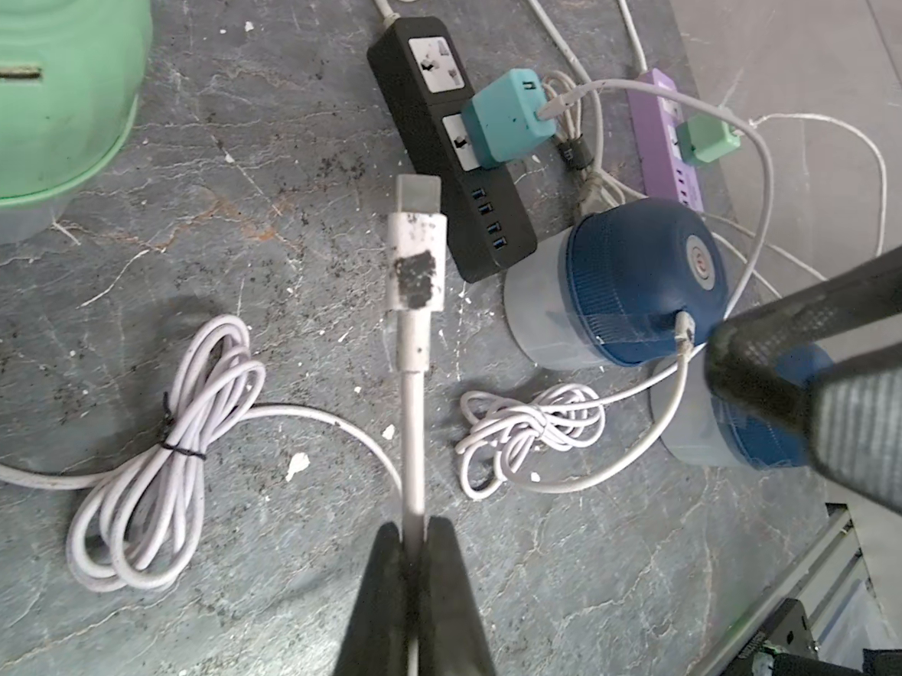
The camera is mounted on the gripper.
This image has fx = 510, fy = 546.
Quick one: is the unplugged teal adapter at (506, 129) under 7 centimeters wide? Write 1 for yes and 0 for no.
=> 1
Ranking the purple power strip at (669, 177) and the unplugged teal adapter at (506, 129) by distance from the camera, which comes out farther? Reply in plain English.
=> Ranking the purple power strip at (669, 177) and the unplugged teal adapter at (506, 129) by depth, the farther comes out as the purple power strip.
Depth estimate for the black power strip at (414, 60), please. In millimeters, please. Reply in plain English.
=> Measured from the camera, the black power strip at (414, 60) is 311 millimeters away.
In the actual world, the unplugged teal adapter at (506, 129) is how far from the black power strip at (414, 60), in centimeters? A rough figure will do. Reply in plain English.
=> The estimated distance from the black power strip at (414, 60) to the unplugged teal adapter at (506, 129) is 7 centimeters.
